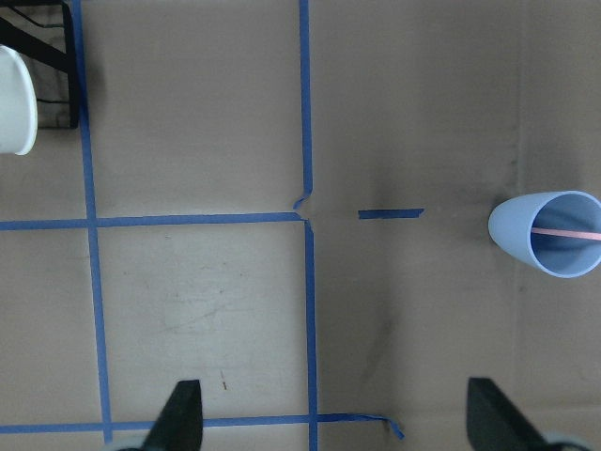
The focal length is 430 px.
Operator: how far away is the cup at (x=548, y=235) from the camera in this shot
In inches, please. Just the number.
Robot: 18.4
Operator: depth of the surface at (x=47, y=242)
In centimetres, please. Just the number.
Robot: 48.0
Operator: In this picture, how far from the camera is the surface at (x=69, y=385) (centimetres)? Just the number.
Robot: 49.8
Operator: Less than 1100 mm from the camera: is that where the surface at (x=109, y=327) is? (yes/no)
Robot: yes
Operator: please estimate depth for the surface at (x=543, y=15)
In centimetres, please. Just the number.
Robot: 47.0
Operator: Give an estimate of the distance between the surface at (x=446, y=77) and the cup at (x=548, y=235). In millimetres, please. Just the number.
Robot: 204
